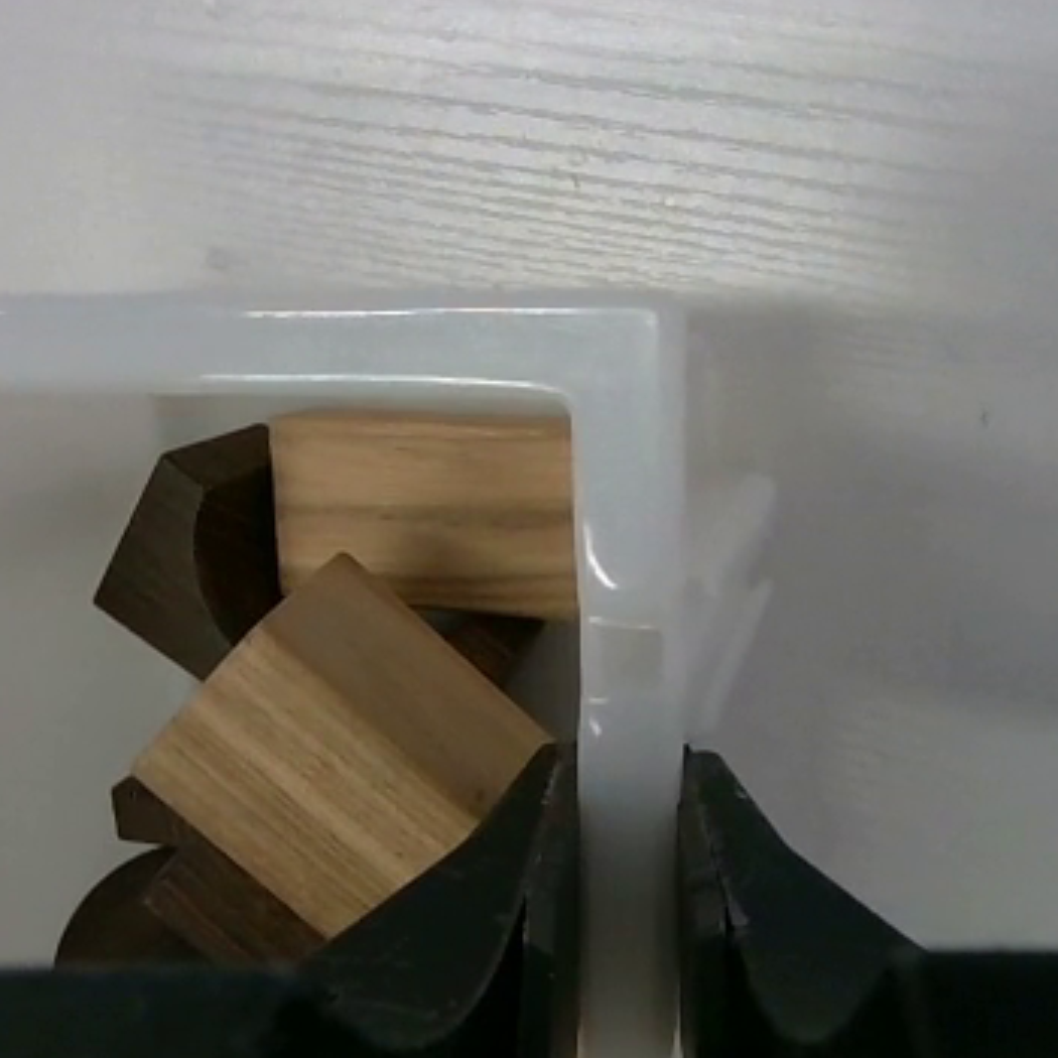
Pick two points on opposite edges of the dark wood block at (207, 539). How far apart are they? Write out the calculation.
Actual size ≈ 2.3 cm
Edges: (136, 504), (277, 574)
Size in pixels = √((277 - 136)² + (574 - 504)²) = 157 px
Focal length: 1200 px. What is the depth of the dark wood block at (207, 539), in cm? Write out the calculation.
Depth = focal length · actual size / size in pixels = 1200 · 2.3 / 157 = 17.6 cm
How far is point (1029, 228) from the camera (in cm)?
16.8
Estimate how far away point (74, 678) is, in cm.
19.5
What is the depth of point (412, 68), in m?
0.183
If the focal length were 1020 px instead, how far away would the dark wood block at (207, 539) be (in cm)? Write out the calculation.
Depth = focal length · actual size / size in pixels = 1020 · 2.3 / 157 = 14.9 cm
